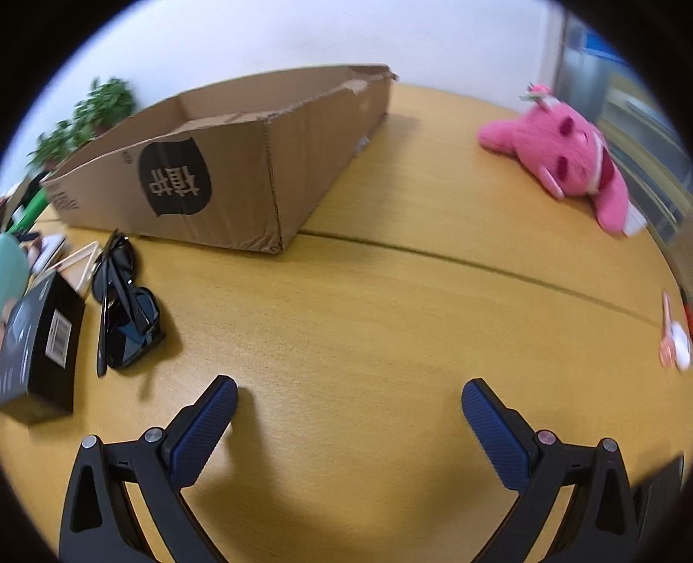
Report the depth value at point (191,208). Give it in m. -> I'd estimate 0.137 m.
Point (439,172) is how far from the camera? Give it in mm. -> I'd say 234 mm.
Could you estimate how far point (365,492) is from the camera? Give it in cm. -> Roughly 8.9 cm.
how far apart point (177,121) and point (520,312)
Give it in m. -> It comes to 0.649 m.
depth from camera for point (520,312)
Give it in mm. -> 140 mm or so.
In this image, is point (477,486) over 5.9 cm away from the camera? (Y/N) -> Y.
